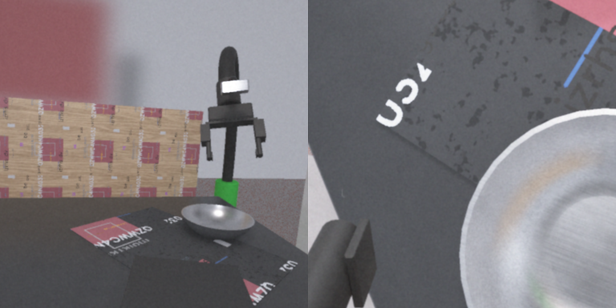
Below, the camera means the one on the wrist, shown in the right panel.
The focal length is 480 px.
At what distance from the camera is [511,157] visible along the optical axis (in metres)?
0.279

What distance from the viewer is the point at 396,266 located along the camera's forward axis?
33.1cm

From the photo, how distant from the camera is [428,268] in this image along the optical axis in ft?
1.068

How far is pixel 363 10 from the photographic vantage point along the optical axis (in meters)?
0.360

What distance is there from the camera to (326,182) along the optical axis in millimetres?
351

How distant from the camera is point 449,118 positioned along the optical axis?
1.088 feet

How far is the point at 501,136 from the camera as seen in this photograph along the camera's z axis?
0.321 metres

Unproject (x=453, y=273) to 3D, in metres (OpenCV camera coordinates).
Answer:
(-0.005, 0.079, 0.321)

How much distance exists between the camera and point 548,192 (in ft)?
0.988

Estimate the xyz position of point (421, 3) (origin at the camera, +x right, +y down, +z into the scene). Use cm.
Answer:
(-2.9, -10.8, 34.9)

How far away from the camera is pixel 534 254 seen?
30.2 centimetres
